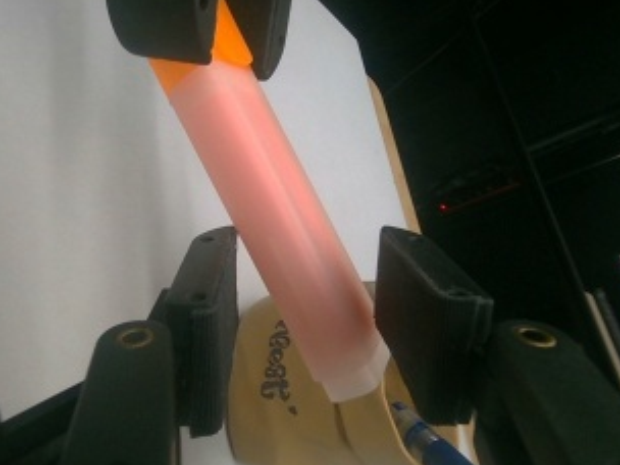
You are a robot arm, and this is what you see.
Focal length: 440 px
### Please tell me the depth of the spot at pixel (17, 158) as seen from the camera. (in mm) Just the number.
145

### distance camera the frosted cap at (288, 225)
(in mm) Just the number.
96

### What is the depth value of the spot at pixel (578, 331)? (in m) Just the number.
1.017

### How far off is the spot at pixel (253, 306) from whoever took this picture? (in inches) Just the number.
8.2

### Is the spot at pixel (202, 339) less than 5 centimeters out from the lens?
No

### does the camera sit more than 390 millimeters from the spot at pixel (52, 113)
No

